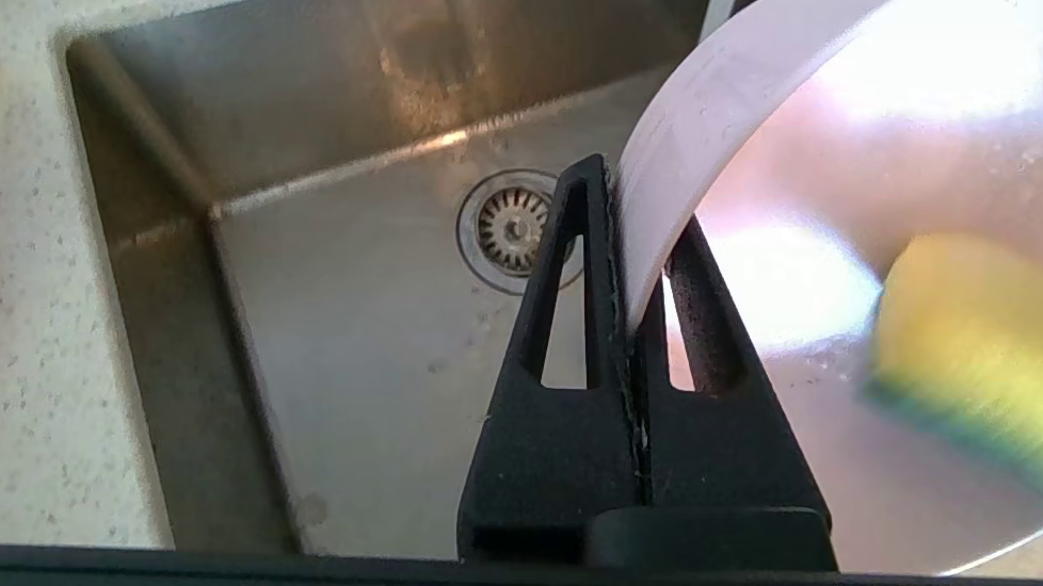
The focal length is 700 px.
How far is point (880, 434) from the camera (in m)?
0.17
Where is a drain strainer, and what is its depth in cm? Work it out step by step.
Position in the image: (503, 211)
Endpoints: (486, 283), (515, 169)
Size in the image = sqrt((515 - 486)**2 + (283 - 169)**2) = 118 px
Physical size ~ 10.6 cm
Depth = focal length * physical size / size in the image = 700 * 10.6 / 118 = 62.9 cm
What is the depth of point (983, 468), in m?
0.16
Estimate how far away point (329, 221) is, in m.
0.57
